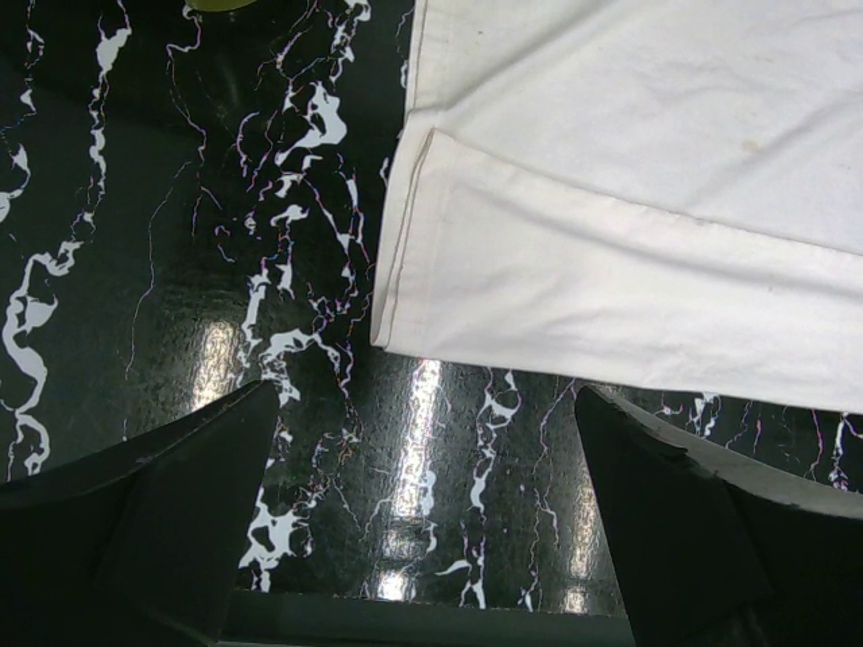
Range to the cloth located at (625, 194) in inches? Tell me briefly.

Maybe 14.4 inches.

From the wrist camera, does the cloth located at (625, 194) show up left or right of the gripper? Tell me briefly.

Should be right.

